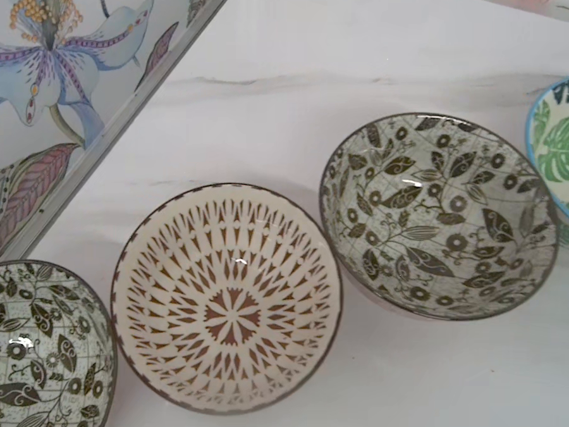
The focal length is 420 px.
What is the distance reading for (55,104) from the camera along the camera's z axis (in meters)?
0.33

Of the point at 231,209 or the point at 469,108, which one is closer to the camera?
the point at 231,209

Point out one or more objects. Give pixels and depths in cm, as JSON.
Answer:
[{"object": "brown bowl", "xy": [224, 302], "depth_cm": 24.8}]

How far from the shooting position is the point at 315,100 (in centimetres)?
34.4

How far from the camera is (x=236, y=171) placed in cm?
30.8

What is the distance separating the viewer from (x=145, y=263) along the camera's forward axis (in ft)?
0.74

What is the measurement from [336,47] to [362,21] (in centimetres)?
3.8

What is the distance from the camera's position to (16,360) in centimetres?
22.4

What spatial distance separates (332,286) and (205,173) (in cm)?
13.8

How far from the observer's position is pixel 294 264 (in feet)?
0.80

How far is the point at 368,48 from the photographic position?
375mm

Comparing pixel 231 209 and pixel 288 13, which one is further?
pixel 288 13

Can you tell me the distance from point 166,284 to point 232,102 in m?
0.16

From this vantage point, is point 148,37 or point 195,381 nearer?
point 195,381

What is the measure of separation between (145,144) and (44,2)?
11.8cm

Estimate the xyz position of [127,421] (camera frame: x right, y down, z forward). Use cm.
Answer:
(-8.9, 11.1, 22.3)

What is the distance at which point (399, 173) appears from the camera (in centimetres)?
28.6

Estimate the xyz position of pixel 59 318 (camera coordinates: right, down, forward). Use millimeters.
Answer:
(-131, 57, 228)
